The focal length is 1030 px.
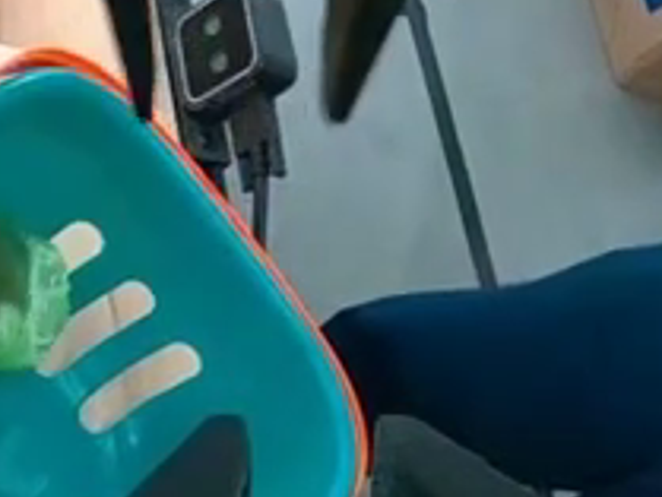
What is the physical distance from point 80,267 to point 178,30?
16.1 cm

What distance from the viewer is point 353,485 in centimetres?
31.6

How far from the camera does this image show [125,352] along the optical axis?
0.362 meters

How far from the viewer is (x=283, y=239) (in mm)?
1797

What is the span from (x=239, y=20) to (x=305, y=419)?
189 mm

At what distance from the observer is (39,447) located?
0.354 metres

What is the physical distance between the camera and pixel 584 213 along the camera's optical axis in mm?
2681

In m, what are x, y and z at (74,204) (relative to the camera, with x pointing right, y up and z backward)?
(-0.084, 0.014, -0.332)

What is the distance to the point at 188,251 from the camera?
1.109ft

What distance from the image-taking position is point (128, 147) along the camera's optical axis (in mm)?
317

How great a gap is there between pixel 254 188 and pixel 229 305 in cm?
11.3

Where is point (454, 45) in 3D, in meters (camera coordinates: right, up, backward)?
(0.287, 0.480, -2.504)

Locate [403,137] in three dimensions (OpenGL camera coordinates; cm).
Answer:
(14.7, 23.1, -219.5)

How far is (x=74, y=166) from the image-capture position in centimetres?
32.0

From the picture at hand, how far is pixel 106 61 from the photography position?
0.446 metres

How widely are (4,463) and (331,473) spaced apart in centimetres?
11.5
